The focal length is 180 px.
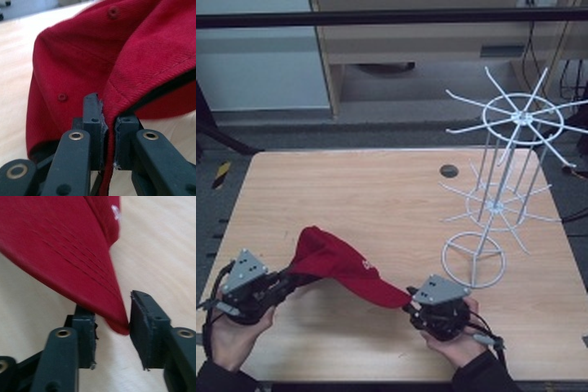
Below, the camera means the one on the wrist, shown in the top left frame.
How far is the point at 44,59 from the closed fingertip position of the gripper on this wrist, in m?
0.084

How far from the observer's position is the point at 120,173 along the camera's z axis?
21.2 centimetres

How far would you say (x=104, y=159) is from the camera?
85 millimetres

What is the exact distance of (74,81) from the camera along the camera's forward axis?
0.532 feet

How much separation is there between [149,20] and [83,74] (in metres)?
0.079

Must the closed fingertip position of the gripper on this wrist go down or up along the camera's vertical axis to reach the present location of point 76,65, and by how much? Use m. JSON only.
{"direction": "up", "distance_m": 0.038}

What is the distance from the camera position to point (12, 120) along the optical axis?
0.819 feet

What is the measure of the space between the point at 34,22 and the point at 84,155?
47.7 centimetres

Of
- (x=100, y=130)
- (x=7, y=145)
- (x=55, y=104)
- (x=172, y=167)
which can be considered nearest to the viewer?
(x=172, y=167)

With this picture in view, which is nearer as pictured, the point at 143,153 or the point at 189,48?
the point at 143,153

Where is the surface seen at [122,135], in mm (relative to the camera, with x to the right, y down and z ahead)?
(11, 17, 81)

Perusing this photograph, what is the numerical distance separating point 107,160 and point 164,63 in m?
0.054

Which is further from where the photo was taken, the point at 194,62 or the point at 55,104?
the point at 55,104

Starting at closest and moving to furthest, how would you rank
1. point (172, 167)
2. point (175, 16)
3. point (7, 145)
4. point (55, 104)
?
point (172, 167), point (175, 16), point (55, 104), point (7, 145)

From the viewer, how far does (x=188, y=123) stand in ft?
0.890

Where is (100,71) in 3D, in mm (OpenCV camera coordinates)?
(2, -24, 164)

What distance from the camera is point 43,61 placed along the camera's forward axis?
163 millimetres

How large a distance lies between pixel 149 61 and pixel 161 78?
0.038 ft

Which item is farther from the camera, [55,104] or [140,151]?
[55,104]

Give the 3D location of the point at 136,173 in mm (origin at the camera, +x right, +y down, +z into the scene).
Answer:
(16, 31, 74)

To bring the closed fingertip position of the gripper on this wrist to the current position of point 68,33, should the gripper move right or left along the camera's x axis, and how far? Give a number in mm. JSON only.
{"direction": "left", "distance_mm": 27}

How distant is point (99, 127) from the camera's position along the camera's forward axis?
3.08 inches

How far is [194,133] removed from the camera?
26.0 centimetres

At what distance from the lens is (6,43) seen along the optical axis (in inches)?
14.95

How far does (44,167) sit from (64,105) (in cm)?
8.9

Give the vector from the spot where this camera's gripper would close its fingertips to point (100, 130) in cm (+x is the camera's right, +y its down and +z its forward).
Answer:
(0.0, 0.7, -3.5)

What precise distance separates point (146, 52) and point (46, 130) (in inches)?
5.05
